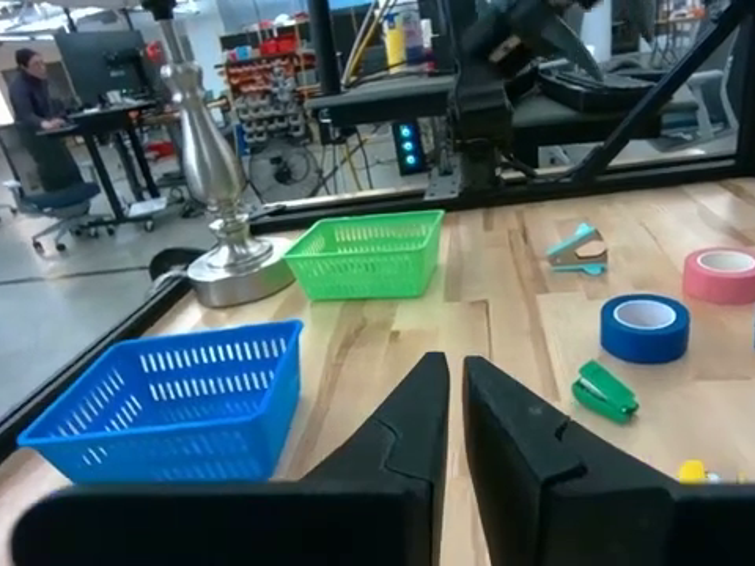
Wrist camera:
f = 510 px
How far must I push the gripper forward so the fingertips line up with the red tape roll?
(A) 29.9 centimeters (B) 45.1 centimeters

(A) 29.9 centimeters

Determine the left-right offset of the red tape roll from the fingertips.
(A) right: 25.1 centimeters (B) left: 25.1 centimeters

(A) right: 25.1 centimeters

